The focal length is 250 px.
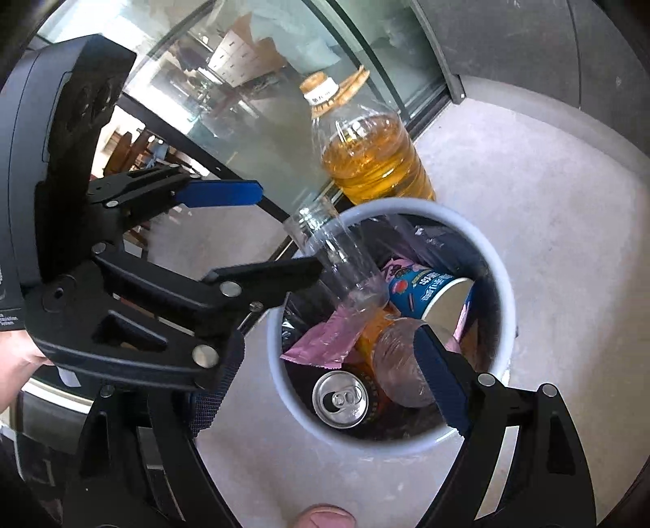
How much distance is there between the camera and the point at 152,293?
7.0 centimetres

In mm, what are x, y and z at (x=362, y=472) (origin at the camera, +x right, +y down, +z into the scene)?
(59, 363, 323)

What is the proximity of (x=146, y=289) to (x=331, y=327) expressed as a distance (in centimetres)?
16.6

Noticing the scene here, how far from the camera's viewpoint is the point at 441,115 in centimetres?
52.0

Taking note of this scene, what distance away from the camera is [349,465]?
33.9 centimetres

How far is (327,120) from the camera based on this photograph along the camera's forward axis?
0.274m

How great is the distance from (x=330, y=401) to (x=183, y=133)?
42.6 cm

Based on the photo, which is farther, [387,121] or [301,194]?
[301,194]

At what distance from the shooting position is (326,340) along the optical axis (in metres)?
0.204

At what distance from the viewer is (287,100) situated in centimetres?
36.9

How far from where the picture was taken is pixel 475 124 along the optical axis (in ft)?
1.485

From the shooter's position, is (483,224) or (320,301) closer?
(320,301)

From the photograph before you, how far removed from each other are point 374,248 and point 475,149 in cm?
39.6

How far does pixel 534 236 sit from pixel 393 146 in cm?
28.7

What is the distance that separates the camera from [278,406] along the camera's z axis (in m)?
0.465

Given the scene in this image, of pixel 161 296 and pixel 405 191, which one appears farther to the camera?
pixel 405 191

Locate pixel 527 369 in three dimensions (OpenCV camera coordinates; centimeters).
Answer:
(29.7, 15.5, 25.8)
